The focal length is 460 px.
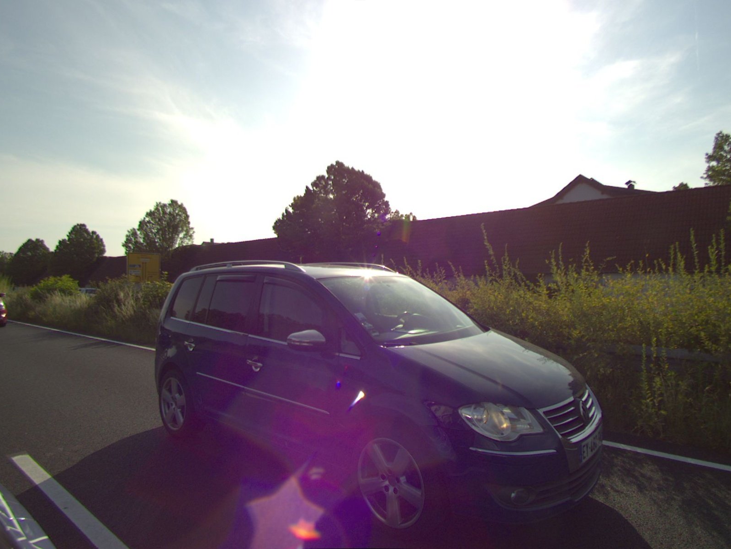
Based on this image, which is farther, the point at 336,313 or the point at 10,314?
the point at 10,314

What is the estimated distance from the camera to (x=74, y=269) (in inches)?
2849

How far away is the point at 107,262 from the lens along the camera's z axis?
7207 centimetres

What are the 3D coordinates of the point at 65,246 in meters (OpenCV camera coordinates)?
(-47.24, -4.28, 71.39)

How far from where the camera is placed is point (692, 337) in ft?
16.2

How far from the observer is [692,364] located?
4549mm

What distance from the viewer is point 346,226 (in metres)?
31.3

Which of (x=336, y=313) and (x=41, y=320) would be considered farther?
(x=41, y=320)

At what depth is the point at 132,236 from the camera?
51.6m

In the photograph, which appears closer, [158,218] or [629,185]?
[629,185]

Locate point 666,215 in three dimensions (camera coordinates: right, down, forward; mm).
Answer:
(14583, -2764, 22189)

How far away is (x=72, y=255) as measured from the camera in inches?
2780

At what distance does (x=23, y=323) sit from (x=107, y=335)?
755 centimetres

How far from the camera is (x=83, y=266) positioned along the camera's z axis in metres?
71.7

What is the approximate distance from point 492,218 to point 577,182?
48.4ft

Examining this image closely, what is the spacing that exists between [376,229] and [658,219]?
747 inches

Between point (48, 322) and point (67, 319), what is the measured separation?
114cm

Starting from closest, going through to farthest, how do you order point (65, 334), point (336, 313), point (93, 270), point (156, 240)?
point (336, 313) → point (65, 334) → point (156, 240) → point (93, 270)

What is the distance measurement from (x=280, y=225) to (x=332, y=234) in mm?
5192

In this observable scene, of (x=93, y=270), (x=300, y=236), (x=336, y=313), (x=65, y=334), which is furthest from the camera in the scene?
(x=93, y=270)

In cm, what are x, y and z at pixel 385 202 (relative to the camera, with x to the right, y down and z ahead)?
(149, -514, 3375)

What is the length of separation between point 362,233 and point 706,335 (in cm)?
2868

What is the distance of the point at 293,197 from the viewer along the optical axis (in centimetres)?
3482
